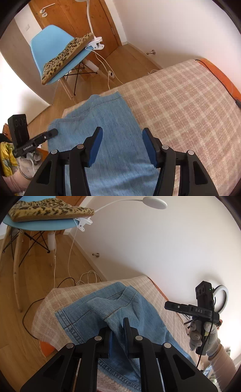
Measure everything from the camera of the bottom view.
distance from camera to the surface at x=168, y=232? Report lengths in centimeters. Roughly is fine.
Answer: 47 centimeters.
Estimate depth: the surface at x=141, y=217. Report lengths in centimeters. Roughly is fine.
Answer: 52 centimeters.
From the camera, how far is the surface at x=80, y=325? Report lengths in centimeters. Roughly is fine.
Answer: 13 centimeters.
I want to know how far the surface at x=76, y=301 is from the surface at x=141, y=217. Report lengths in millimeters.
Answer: 775 millimeters.
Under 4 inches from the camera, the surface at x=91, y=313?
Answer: No.
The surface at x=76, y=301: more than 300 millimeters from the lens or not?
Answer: No.
